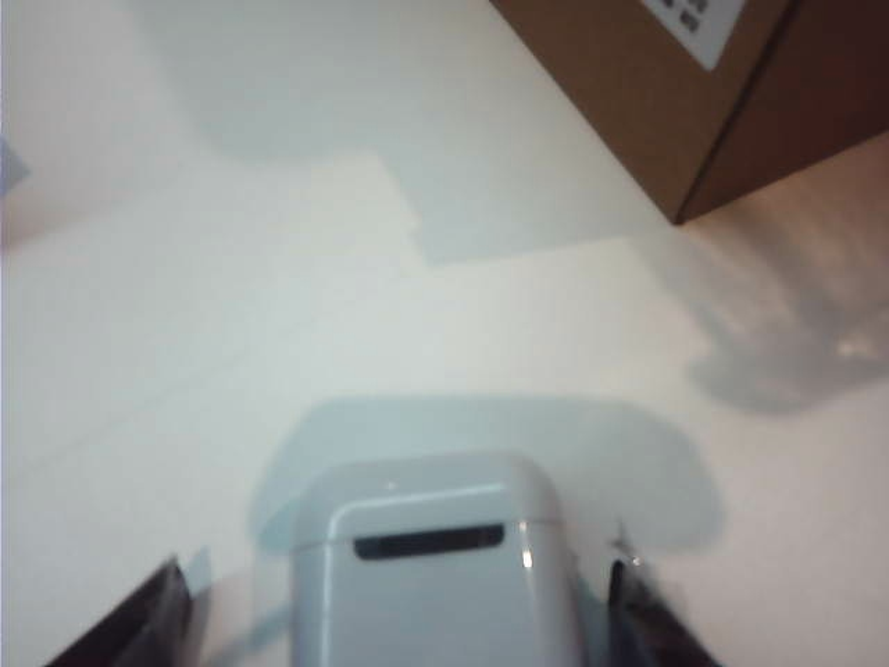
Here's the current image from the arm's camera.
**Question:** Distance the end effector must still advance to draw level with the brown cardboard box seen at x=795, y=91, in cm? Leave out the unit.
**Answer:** 6.6

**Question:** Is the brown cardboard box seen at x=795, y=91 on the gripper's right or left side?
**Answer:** right

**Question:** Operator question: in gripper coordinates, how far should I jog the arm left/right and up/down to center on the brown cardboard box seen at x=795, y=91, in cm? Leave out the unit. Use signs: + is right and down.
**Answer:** [7.4, -6.1]

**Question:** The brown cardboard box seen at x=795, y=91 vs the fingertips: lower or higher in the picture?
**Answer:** higher

